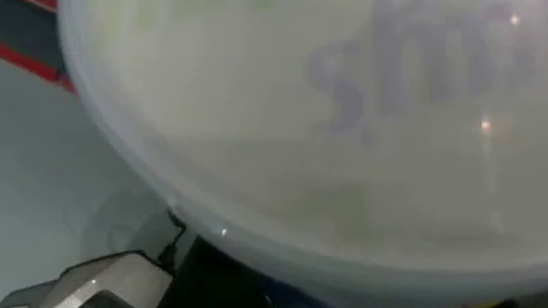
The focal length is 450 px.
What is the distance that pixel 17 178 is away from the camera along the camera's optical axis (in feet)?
4.18

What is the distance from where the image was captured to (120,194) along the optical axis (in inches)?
48.15

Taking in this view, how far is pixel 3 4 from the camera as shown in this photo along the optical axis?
1323 mm

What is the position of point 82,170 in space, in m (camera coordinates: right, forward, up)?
(-0.499, 1.253, -0.043)

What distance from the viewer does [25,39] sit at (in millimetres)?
1285

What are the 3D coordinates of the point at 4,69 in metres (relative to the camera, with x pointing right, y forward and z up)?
(-0.747, 1.353, 0.237)

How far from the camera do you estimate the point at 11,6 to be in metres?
1.32

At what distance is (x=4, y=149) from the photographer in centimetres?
129.9

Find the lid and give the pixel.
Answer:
(410, 82)

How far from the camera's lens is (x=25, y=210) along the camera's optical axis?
1.25 m

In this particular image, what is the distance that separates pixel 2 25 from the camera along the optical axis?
4.285 ft
